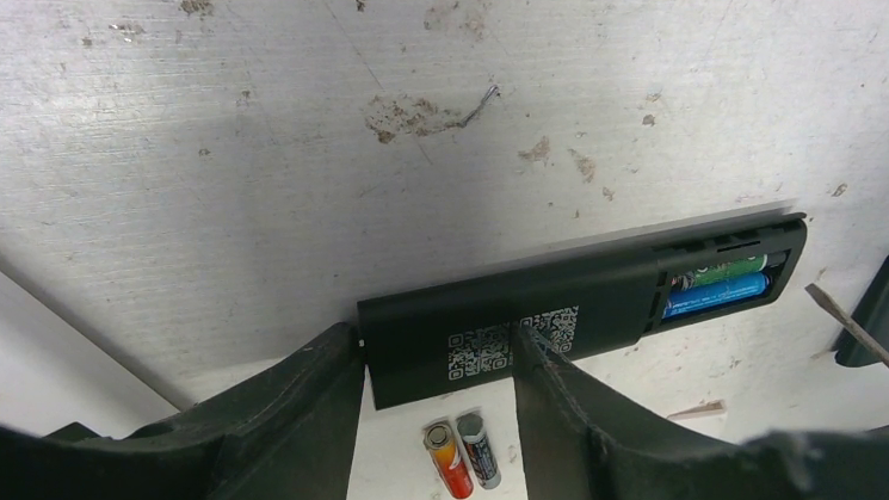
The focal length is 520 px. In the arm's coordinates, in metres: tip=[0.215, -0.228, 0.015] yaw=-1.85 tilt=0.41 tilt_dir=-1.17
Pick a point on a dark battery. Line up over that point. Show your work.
Dark battery: pixel (470, 420)
Spot straight below the gripper: (434, 333)
Offset right in the picture ≈ 0.015 m
Offset up in the picture ≈ -0.054 m
Picture right, in the arm's axes = (cos(yaw), sin(yaw)) = (cos(-1.85), sin(-1.85)) = (-0.276, -0.961)
Picture up, in the arm's axes = (-sin(yaw), cos(yaw)) = (0.961, -0.276)
Move = offset right × picture right + offset up × picture up = 0.015 × (-0.276, -0.961) + (-0.054) × (0.961, -0.276) = (-0.056, 0.000) m
New position = tip + move = (0.215, -0.228) + (-0.056, 0.000) = (0.159, -0.228) m
Length of the move = √((-0.056)² + 0.000²) = 0.056 m
Lined up before moving (within 0.02 m)? 0.056 ≥ 0.02, so no
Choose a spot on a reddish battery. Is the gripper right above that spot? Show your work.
Reddish battery: pixel (438, 438)
Spot straight below the gripper: (434, 333)
Offset right in the picture ≈ 0.002 m
Offset up in the picture ≈ -0.055 m
Picture right, in the arm's axes = (cos(yaw), sin(yaw)) = (cos(-1.85), sin(-1.85)) = (-0.276, -0.961)
Picture up, in the arm's axes = (-sin(yaw), cos(yaw)) = (0.961, -0.276)
Move = offset right × picture right + offset up × picture up = 0.002 × (-0.276, -0.961) + (-0.055) × (0.961, -0.276) = (-0.053, 0.013) m
New position = tip + move = (0.215, -0.228) + (-0.053, 0.013) = (0.162, -0.215) m
Length of the move = √((-0.053)² + 0.013²) = 0.055 m
Lined up (within 0.02 m)? 0.055 ≥ 0.02, so no
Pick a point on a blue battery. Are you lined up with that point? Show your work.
Blue battery: pixel (702, 297)
Spot straight below the gripper: (434, 333)
Offset right in the picture ≈ 0.092 m
Offset up in the picture ≈ -0.005 m, after correcting for the viewing angle (in raw pixels, the point is above the landing spot)
Picture right, in the arm's axes = (cos(yaw), sin(yaw)) = (cos(-1.85), sin(-1.85)) = (-0.276, -0.961)
Picture up, in the arm's axes = (-sin(yaw), cos(yaw)) = (0.961, -0.276)
Move = offset right × picture right + offset up × picture up = 0.092 × (-0.276, -0.961) + (-0.005) × (0.961, -0.276) = (-0.030, -0.087) m
New position = tip + move = (0.215, -0.228) + (-0.030, -0.087) = (0.185, -0.315) m
Length of the move = √((-0.030)² + (-0.087)²) = 0.092 m
Lined up (within 0.02 m)? 0.092 ≥ 0.02, so no
